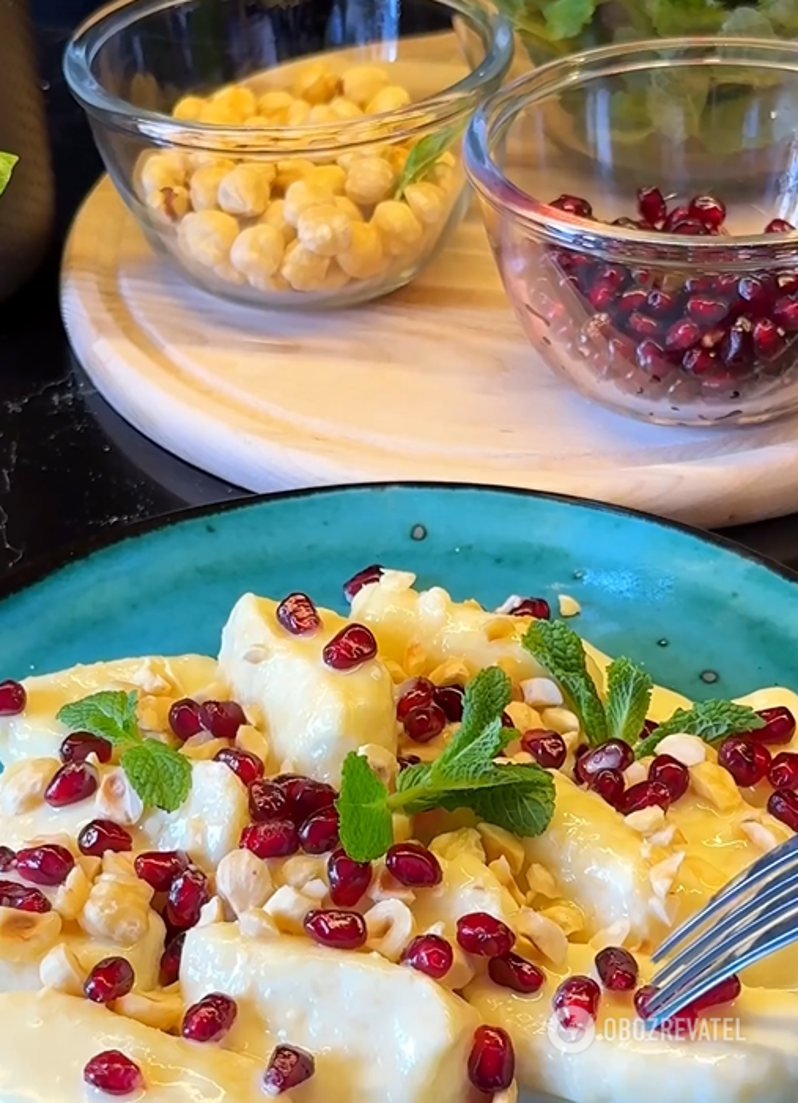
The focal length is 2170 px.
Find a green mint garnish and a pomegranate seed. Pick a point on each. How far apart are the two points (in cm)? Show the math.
Green mint garnish: pixel (450, 779), depth ≈ 38.5 cm
Pomegranate seed: pixel (491, 1059), depth ≈ 35.2 cm
Offset in the image plane ≈ 4.2 cm
Depth offset = 38.5 - 35.2 = 3.3 cm
Total distance = √(offset in the image plane² + depth offset²) = √(4.2² + 3.3²) = 5.3 cm
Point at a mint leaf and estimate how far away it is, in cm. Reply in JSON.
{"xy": [704, 724], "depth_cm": 42.1}
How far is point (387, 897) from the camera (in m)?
0.37
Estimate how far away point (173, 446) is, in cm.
55.5
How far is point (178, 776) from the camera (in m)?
0.39
